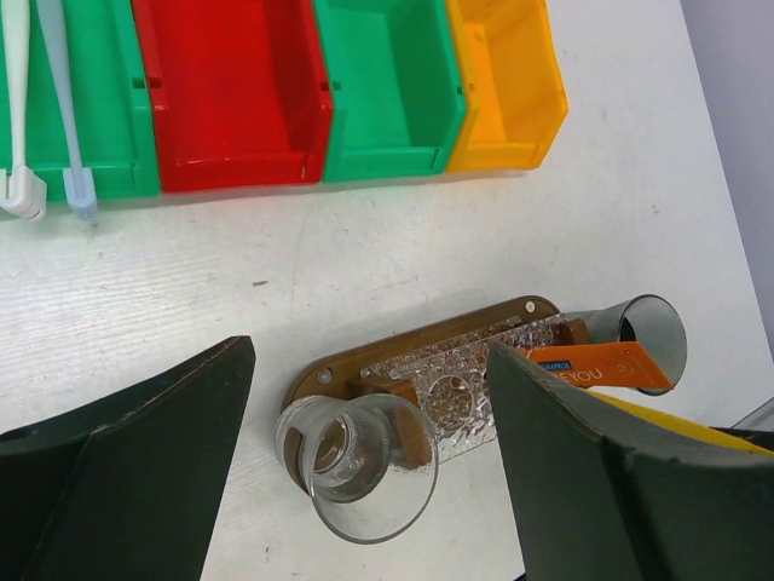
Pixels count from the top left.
How far does the camera sit from the white toothbrush near (22, 190)? [centimeters] -> 26.9 centimeters
Checking alignment with the white toothbrush near (22, 190): does the arm go left or right? -> left
